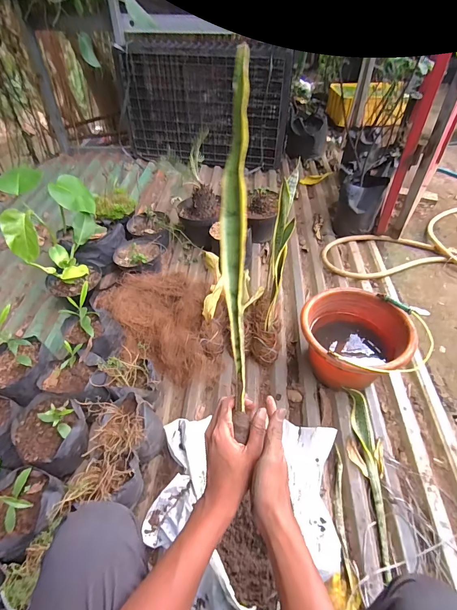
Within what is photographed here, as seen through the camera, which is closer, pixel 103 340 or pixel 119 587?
pixel 119 587

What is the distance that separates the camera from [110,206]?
123.9 centimetres

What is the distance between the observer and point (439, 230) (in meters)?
1.447

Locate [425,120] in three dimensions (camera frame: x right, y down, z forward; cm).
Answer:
(63.2, -59.0, 103.6)

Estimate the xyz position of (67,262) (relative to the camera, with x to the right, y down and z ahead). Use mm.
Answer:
(-501, -131, 1007)

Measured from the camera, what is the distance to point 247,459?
0.416 meters

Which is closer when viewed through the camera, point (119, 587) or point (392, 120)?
point (119, 587)

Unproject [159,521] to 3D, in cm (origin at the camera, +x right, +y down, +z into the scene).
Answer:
(-14.7, 46.1, 69.0)

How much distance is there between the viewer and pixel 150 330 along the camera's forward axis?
98.0cm

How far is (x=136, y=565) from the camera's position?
0.389 m

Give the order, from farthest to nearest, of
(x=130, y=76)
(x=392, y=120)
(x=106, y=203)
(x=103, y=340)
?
(x=130, y=76) → (x=392, y=120) → (x=106, y=203) → (x=103, y=340)

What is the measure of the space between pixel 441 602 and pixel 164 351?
28.99 inches

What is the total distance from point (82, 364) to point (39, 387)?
0.110 meters

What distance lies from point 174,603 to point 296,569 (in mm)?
134

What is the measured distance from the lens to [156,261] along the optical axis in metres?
1.138

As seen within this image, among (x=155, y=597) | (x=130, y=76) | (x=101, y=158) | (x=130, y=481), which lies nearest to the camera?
(x=155, y=597)

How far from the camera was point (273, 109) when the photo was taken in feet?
5.326

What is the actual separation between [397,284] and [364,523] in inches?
31.62

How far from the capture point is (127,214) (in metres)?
1.280

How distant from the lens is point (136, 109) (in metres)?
1.743

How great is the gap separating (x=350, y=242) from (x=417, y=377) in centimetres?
63.7

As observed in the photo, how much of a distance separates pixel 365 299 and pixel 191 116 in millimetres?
1472

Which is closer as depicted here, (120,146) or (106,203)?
(106,203)
